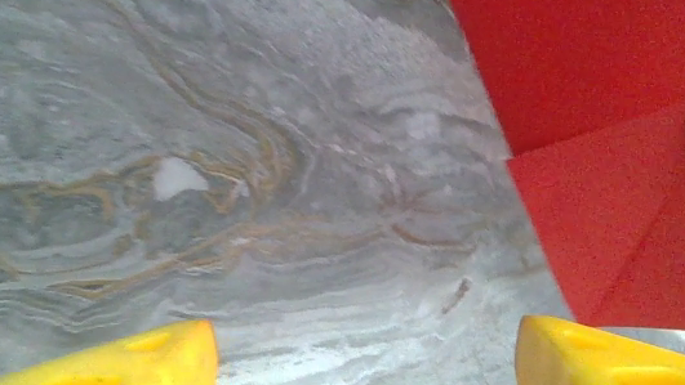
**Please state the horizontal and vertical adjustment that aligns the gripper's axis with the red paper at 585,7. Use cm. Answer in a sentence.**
It's 9.0 centimetres right and 3.8 centimetres up in the gripper's frame.

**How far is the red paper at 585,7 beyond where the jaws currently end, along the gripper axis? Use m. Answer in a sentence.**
The fingertips would draw level with the red paper at 585,7 after a forward move of 0.145 metres.

